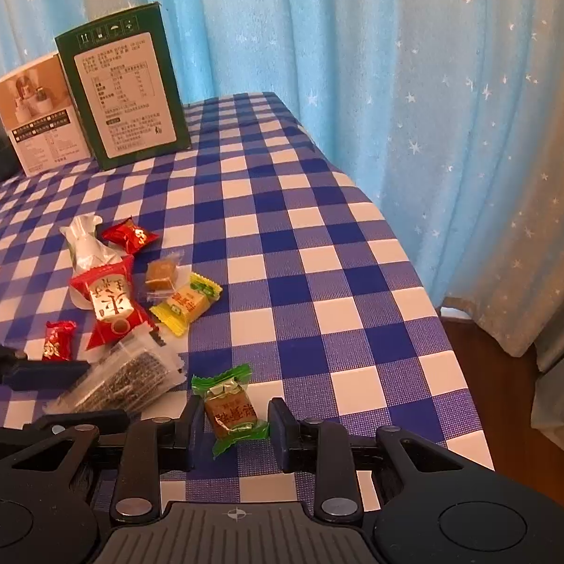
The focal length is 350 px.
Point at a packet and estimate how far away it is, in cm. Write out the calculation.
Location: (230, 412)
Edge pixels: (220, 374), (241, 440)
Size in the image = √((241 − 220)² + (440 − 374)²) = 69 px
Real size ≈ 3.0 cm
Depth = focal length × real size / size in the image = 350 × 3.0 / 69 = 15.2 cm
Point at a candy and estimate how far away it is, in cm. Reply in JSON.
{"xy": [131, 237], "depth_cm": 28.3}
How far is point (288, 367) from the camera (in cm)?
20.3
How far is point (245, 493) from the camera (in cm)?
16.1
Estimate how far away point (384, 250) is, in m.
0.252
